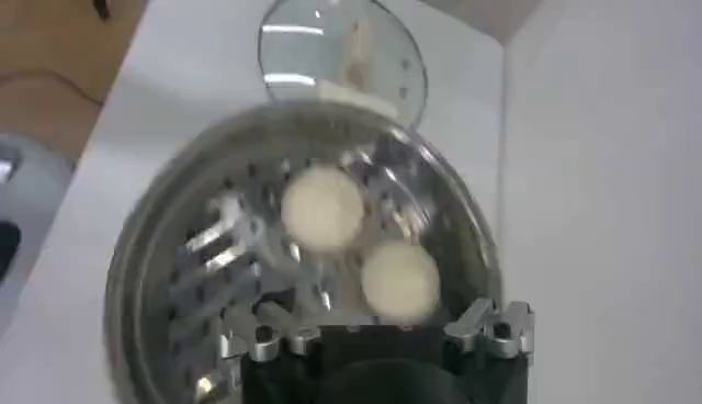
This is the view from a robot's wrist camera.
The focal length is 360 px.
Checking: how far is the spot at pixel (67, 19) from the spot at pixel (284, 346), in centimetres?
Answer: 148.9cm
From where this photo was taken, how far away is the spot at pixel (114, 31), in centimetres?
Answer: 117.3cm
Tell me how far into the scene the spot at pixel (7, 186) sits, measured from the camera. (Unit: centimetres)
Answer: 78.6cm
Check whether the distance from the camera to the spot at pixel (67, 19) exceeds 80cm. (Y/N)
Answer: Y
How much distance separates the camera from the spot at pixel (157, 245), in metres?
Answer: 0.283m
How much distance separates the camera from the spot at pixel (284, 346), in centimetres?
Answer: 12.9cm
